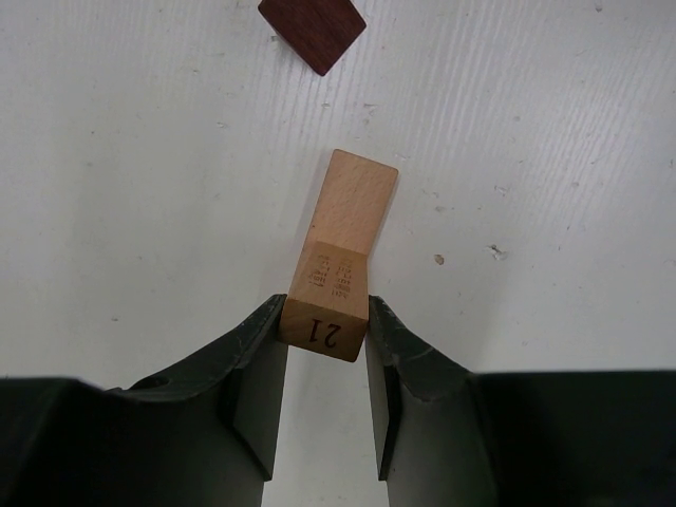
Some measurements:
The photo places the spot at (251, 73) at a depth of 18 cm.
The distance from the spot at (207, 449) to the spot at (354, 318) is 6 cm.
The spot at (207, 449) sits 7 cm from the camera.
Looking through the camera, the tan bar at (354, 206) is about 18 cm away.
